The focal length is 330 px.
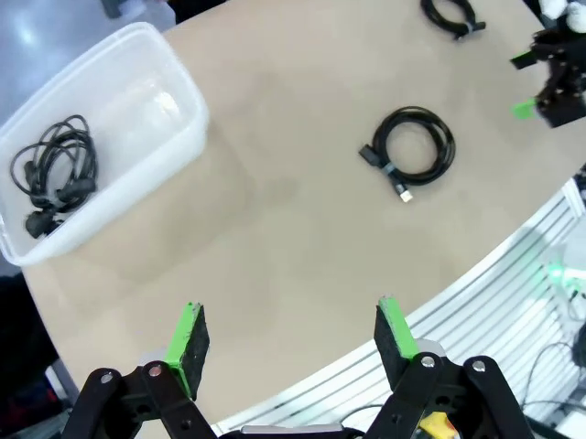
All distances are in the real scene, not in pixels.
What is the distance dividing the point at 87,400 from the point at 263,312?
1.205ft

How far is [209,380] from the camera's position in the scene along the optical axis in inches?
16.77

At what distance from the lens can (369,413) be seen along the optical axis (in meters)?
0.569

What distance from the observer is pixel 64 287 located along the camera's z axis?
0.428 meters

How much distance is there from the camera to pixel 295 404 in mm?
567

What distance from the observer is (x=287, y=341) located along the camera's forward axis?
17.20 inches

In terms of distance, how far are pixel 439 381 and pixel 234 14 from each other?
23.30 inches

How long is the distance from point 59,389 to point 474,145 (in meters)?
1.813

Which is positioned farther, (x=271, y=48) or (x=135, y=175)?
(x=271, y=48)

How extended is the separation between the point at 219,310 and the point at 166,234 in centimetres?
12.9

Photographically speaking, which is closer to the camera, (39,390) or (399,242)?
(399,242)

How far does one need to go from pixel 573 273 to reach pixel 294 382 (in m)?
0.679

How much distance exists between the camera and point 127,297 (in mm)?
432

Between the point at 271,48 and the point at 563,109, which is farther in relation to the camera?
the point at 271,48

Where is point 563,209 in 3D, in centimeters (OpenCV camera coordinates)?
(68.1, -4.0, 63.1)

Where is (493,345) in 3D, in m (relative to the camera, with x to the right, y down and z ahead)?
(0.435, 0.257, 0.592)

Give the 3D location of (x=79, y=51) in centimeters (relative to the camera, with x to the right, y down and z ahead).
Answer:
(-120.1, -98.9, 142.3)

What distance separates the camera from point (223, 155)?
0.459 metres

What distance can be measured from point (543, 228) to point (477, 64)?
41.2 centimetres

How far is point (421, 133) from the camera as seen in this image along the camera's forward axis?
47.5cm

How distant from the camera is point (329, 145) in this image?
466 mm

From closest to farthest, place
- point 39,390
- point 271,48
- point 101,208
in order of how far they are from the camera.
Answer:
point 101,208 < point 271,48 < point 39,390

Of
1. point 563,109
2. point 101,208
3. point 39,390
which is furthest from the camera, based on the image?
point 39,390
